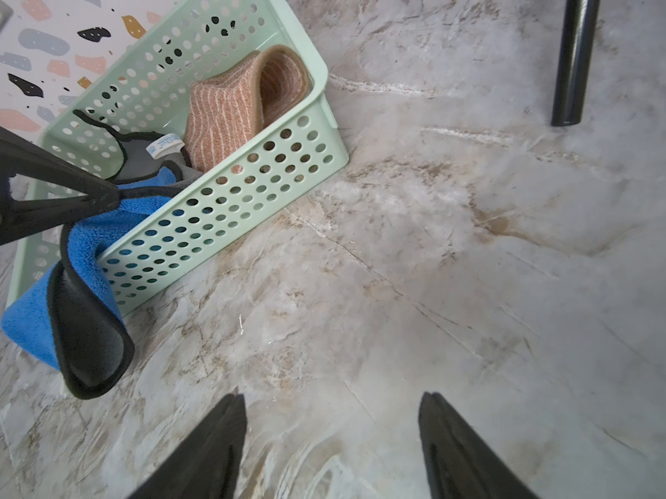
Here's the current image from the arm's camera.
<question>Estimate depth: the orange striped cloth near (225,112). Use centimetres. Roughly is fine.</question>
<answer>30 centimetres</answer>
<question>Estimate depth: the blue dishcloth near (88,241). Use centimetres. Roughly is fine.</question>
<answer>22 centimetres</answer>
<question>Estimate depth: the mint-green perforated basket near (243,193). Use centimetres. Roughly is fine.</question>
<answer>23 centimetres</answer>
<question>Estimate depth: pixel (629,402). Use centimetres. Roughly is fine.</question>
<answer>14 centimetres</answer>
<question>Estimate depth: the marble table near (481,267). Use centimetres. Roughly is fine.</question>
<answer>18 centimetres</answer>
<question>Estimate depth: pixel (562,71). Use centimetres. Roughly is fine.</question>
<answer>17 centimetres</answer>
